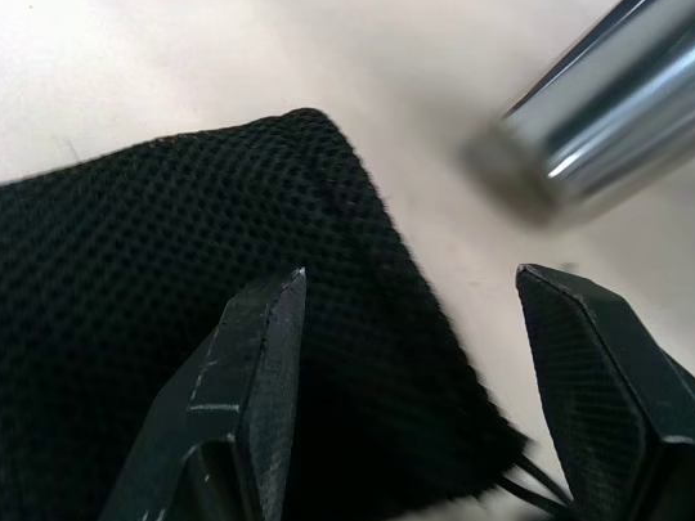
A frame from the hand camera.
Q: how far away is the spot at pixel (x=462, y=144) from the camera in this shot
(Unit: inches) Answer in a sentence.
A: The spot at pixel (x=462, y=144) has a depth from the camera of 6.9 inches.
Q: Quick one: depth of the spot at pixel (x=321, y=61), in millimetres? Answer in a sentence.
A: In this image, the depth of the spot at pixel (x=321, y=61) is roughly 186 millimetres.
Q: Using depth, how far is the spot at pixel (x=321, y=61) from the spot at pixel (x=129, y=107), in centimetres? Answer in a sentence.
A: A string stretched from the spot at pixel (x=321, y=61) to the spot at pixel (x=129, y=107) would measure 7.0 centimetres.
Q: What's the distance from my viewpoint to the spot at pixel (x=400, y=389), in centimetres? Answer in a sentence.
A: The camera sees the spot at pixel (x=400, y=389) at a depth of 10.6 centimetres.
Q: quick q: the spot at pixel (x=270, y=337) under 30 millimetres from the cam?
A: No.
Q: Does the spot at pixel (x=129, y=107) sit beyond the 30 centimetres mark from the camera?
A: No.
